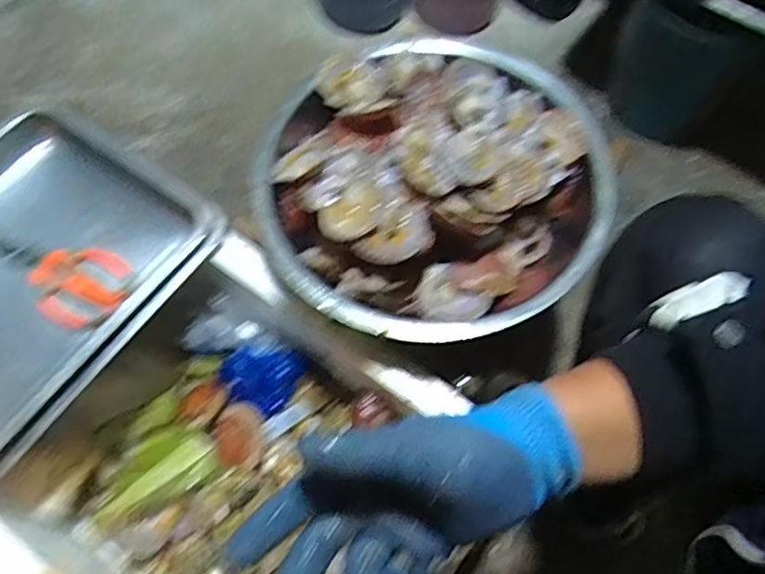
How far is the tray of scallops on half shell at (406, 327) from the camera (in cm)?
70.0
